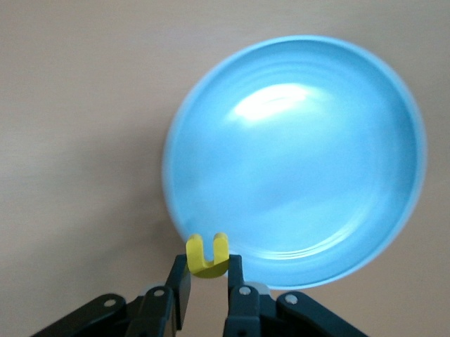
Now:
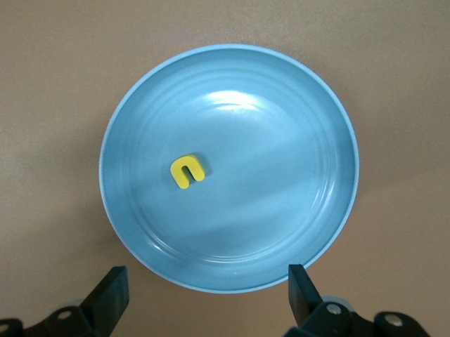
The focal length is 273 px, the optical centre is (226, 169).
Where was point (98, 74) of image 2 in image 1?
[159, 70]
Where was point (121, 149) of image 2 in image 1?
[184, 144]
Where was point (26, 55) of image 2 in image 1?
[90, 55]
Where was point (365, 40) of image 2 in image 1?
[421, 30]
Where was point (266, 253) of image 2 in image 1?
[324, 247]
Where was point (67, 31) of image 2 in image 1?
[132, 29]
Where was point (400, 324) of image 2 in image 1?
on the gripper
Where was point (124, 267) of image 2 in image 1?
on the gripper
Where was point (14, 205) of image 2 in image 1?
[71, 206]
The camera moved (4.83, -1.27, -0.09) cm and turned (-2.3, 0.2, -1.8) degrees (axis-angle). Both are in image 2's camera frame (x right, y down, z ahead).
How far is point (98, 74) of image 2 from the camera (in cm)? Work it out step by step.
Match in image 1: (159, 70)
Lens distortion: small
Without the rotation = (159, 70) rotated by (2.3, -0.2, 1.8) degrees = (160, 55)
Disparity in x = 160 − 98 = 62 px
Pixels from centre = 160 − 226 = -66 px
Depth = (focal length × move right − pixels from centre × move ahead) / disparity = (273 × 4.83 − (-66) × (-0.09)) / 62 = (1318.59 − 5.94) / 62 = 1312.65 / 62 = 21.2 cm
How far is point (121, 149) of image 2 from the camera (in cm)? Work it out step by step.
Match in image 1: (184, 144)
Lens distortion: small
Without the rotation = (184, 144) rotated by (2.3, -0.2, 1.8) degrees = (184, 132)
Disparity in x = 184 − 121 = 63 px
Pixels from centre = 184 − 226 = -42 px
Depth = (focal length × move right − pixels from centre × move ahead) / disparity = (273 × 4.83 − (-42) × (-0.09)) / 63 = (1318.59 − 3.78) / 63 = 1314.81 / 63 = 20.9 cm
